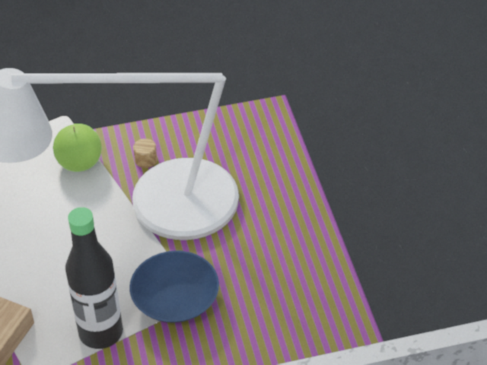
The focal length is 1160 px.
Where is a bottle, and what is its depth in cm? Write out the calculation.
Position in the image: (92, 284)
Edge pixels: (68, 281), (114, 274)
Span in the image = √((114 − 68)² + (281 − 274)²) = 47 px
Actual span ≈ 5.8 cm
Depth = focal length × actual span ÷ span in the image = 1160 × 5.8 ÷ 47 = 143.1 cm
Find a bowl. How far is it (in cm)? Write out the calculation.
Position in the image: (173, 286)
Edge pixels: (129, 286), (218, 286)
Span in the image = 218 − 129 = 89 px
Actual span ≈ 12.0 cm
Depth = focal length × actual span ÷ span in the image = 1160 × 12.0 ÷ 89 = 156.4 cm
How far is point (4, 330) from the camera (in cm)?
150.8
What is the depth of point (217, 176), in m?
1.711
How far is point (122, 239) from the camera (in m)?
1.653
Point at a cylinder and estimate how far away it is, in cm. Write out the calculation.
Position in the image: (144, 153)
Edge pixels: (143, 138), (146, 167)
Span in the image = √((146 − 143)² + (167 − 138)²) = 29 px
Actual span ≈ 4.4 cm
Depth = focal length × actual span ÷ span in the image = 1160 × 4.4 ÷ 29 = 176.0 cm
